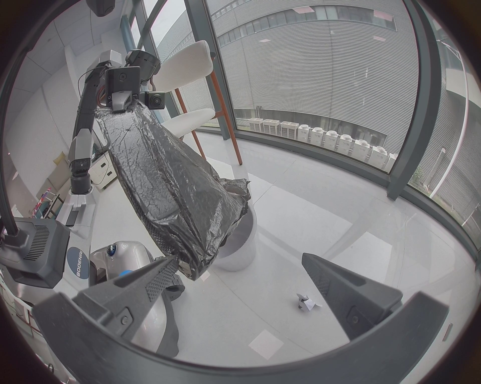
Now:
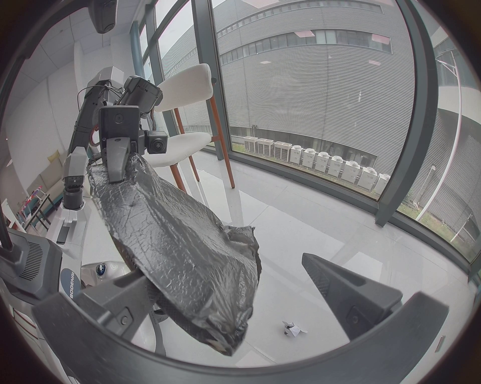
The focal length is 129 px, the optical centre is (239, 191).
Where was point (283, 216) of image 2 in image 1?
[291, 195]
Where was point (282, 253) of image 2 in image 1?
[290, 231]
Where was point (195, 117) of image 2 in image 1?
[197, 99]
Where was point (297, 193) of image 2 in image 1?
[304, 173]
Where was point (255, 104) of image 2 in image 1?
[259, 83]
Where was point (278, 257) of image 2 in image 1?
[286, 235]
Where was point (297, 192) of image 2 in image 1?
[305, 172]
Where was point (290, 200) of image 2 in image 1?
[298, 179]
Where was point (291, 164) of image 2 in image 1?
[298, 143]
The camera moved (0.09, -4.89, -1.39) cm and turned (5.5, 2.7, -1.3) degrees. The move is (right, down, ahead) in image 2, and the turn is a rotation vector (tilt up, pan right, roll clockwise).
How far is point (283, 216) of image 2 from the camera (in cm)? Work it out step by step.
Same point in image 1: (291, 195)
Lens distortion: small
With the camera's turn undone = (291, 195) rotated by (-5.5, -2.7, 1.3) degrees = (284, 208)
Shift in y = 208 − 216 = -8 px, too small to triangulate
Estimated depth ≈ 68.9 cm
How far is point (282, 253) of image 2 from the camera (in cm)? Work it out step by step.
Same point in image 1: (290, 231)
Lens distortion: too large to triangulate
Estimated depth ≈ 52.9 cm
